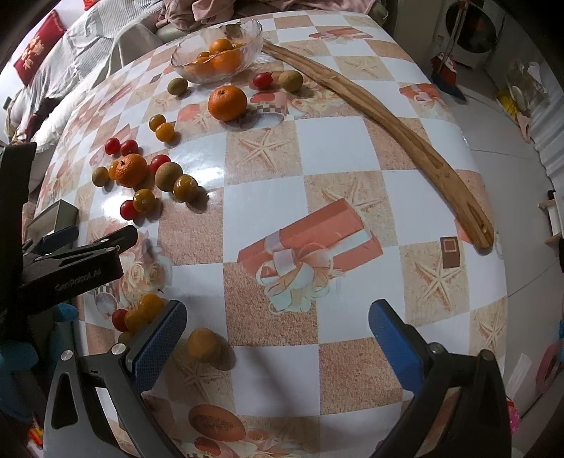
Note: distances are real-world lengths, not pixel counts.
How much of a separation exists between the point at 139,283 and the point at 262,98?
22.0 cm

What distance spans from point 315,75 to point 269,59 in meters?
0.09

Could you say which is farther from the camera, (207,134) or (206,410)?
(207,134)

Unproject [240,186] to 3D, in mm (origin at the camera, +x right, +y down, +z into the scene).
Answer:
(-30, -44, 172)

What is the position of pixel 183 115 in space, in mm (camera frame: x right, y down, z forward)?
(-109, -147, 206)

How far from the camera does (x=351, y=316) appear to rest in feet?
0.45

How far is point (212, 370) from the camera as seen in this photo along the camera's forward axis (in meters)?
0.14

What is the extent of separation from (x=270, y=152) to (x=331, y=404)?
208 millimetres

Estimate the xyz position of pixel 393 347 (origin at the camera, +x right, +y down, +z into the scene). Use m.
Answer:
(0.051, 0.047, 0.077)

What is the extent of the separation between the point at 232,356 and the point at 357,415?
11.0 cm

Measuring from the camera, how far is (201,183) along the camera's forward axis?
17.9 centimetres

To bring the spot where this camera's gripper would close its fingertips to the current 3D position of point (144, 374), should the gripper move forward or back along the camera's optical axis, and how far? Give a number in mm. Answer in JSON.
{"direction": "back", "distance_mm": 70}

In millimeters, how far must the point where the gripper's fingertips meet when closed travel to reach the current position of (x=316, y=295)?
30

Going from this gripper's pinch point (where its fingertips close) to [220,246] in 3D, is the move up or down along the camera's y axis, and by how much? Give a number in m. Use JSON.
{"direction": "up", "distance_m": 0.032}

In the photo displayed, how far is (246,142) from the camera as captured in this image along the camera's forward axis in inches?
7.14

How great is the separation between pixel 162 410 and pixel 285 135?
0.930 ft

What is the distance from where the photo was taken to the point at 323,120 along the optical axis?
6.92 inches

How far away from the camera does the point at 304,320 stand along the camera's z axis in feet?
0.47

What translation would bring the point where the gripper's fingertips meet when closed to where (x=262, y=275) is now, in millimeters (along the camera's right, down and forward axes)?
(-12, -12, 23)

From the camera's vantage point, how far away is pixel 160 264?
167 millimetres

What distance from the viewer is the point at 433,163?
0.457ft

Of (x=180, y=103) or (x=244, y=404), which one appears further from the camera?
(x=180, y=103)

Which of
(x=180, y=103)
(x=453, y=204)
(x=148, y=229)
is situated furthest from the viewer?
(x=180, y=103)

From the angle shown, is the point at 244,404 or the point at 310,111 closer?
the point at 244,404

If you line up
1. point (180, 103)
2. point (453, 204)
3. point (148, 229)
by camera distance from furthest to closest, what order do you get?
point (180, 103)
point (148, 229)
point (453, 204)

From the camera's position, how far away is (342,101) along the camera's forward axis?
0.18 metres

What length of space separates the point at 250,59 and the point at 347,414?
0.36m
